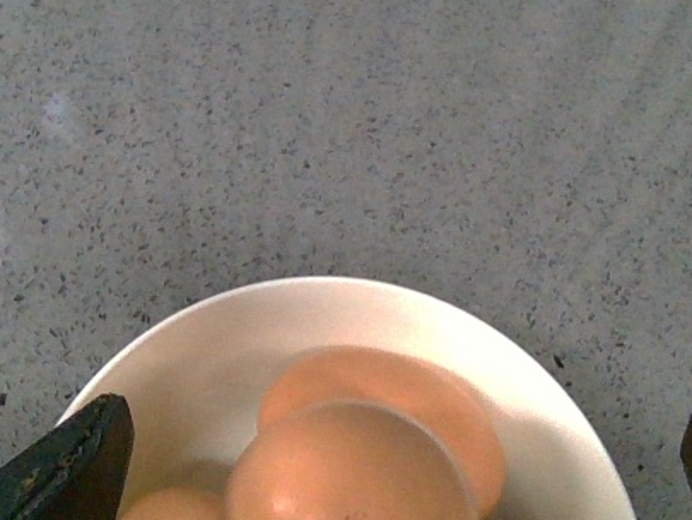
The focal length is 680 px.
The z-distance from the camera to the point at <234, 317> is 14.8 cm.
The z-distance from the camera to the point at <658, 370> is 20.8 cm.
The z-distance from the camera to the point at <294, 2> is 29.6 cm.
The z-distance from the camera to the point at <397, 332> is 15.6 cm.
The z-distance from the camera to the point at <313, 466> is 9.4 cm.
